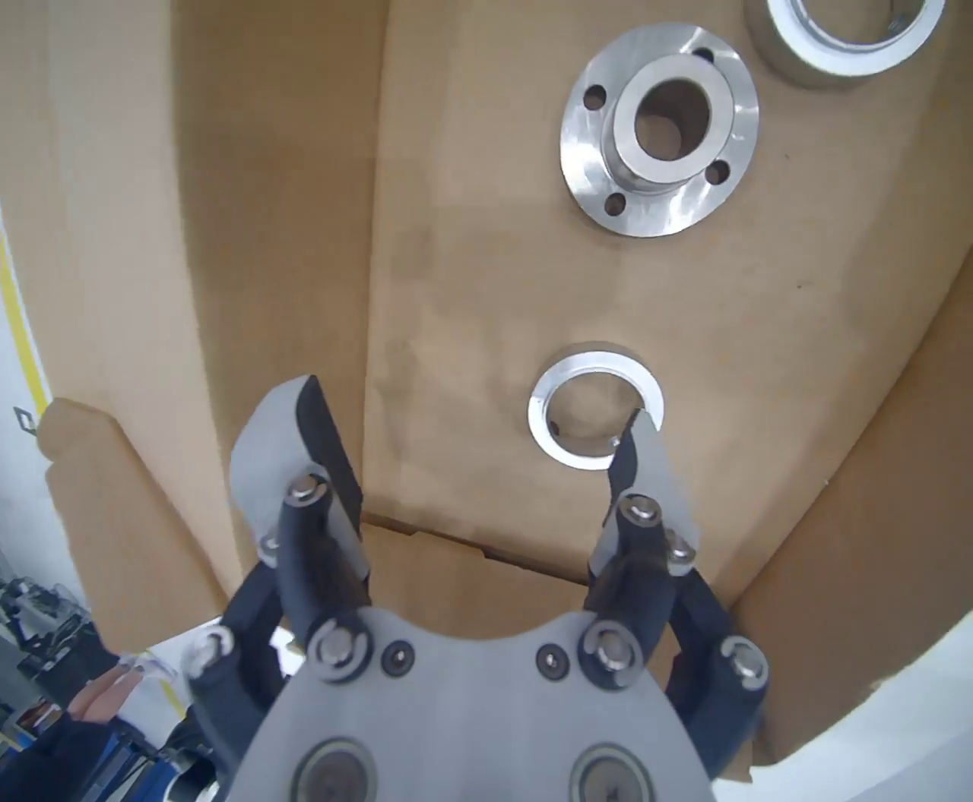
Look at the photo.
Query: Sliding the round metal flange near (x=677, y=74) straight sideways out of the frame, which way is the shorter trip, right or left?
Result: right
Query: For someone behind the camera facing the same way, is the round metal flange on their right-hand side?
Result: yes
